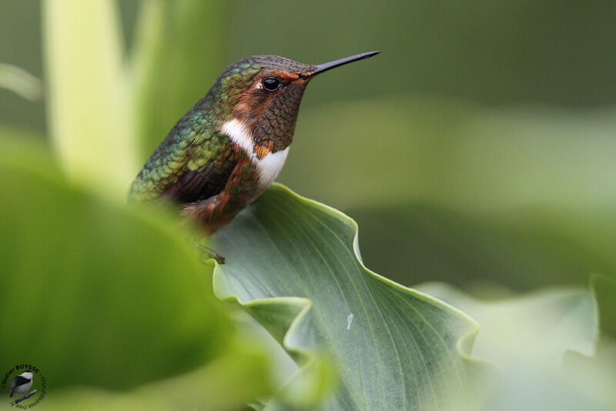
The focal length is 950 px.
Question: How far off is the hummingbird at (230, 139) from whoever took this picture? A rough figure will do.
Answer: 15 centimeters or so.

